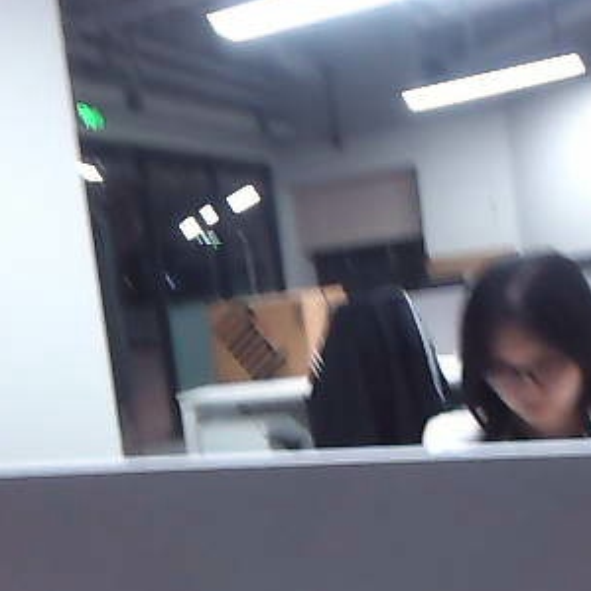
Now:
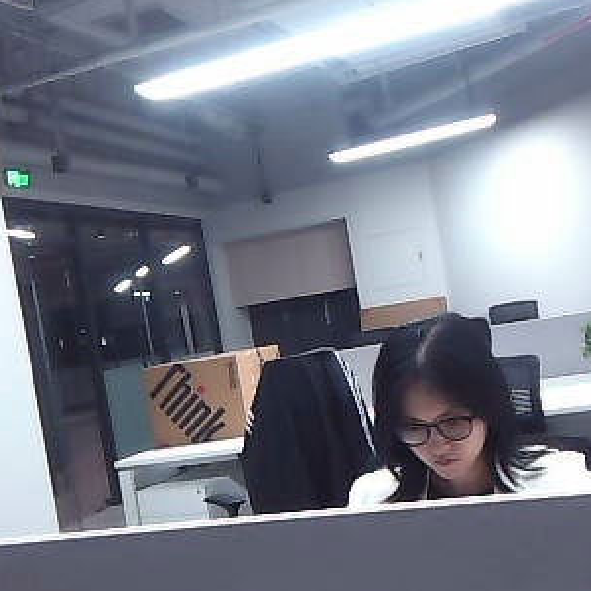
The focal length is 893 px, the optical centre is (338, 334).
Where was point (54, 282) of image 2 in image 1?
[123, 221]
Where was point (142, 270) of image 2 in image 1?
[209, 212]
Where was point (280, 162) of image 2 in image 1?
[354, 106]
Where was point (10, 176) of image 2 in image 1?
[85, 113]
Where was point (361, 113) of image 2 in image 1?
[440, 57]
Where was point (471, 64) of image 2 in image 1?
[559, 6]
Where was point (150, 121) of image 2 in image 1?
[224, 61]
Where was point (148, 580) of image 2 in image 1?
[222, 516]
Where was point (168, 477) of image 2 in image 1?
[229, 412]
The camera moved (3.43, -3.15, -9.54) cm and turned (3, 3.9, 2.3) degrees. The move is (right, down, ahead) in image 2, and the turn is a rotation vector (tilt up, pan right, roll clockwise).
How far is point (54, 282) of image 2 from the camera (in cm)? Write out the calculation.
Match in image 1: (123, 221)
Lens distortion: small
With the camera's turn undone = (123, 221) rotated by (-3, -3.9, -2.3) degrees = (55, 277)
Parallax in y = 277 - 282 = -5 px, too small to triangulate
Depth by eye ~ 581.3 cm
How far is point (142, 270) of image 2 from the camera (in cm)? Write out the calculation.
Match in image 1: (209, 212)
Lens distortion: small
With the camera's turn undone = (209, 212) rotated by (-3, -3.9, -2.3) degrees = (143, 265)
Parallax in y = 265 - 270 = -5 px, too small to triangulate
Depth by eye ~ 647.0 cm
